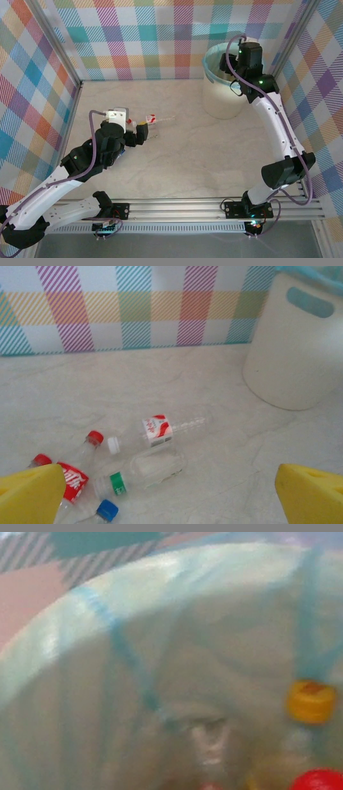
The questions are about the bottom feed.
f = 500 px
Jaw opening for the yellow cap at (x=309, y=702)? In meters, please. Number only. 0.030
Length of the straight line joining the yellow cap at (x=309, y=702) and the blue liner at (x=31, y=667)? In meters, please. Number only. 0.184
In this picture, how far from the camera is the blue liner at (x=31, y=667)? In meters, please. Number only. 0.298
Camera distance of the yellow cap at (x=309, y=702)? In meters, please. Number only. 0.335
